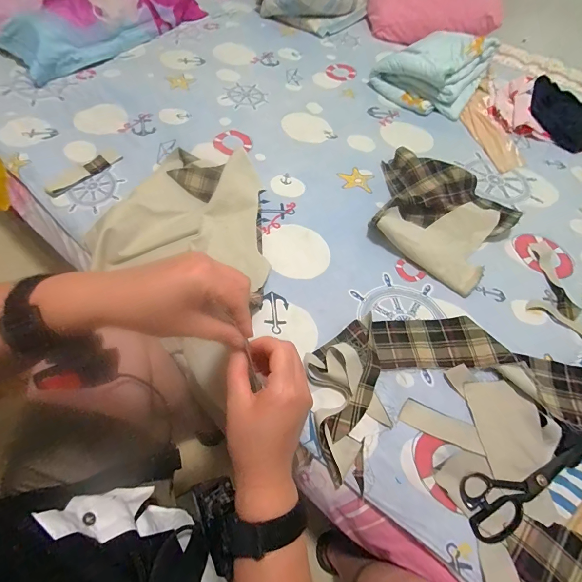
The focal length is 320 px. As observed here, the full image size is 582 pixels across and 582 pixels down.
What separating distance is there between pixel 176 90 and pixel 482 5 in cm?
127.2

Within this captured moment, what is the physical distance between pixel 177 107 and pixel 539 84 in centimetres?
119.6

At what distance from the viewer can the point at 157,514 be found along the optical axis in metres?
0.399

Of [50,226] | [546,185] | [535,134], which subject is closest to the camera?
[50,226]

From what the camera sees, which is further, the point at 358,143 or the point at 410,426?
the point at 358,143

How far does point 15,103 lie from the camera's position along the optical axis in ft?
3.032

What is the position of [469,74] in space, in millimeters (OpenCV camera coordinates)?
(605, -733, 1098)

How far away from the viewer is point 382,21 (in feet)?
4.290

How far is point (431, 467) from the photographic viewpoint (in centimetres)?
50.5

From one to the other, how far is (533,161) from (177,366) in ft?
3.685

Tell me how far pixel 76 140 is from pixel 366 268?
2.688 ft

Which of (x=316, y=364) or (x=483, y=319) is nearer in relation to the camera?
(x=316, y=364)

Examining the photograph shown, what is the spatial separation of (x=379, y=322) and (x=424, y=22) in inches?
54.60

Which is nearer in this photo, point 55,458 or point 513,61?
point 55,458

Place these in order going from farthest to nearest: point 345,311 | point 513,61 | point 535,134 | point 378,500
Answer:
point 513,61
point 535,134
point 345,311
point 378,500

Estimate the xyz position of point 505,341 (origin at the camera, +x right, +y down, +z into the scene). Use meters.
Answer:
(0.413, 0.097, 0.625)

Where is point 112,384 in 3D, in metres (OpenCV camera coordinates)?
(-0.260, 0.137, 0.474)

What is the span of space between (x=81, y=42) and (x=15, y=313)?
117.3 cm

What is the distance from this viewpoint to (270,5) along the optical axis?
1.265 metres

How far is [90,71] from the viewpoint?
1021mm

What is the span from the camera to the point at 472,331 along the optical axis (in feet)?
2.045

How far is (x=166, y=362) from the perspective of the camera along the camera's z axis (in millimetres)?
618

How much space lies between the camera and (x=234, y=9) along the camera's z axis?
136.5 cm
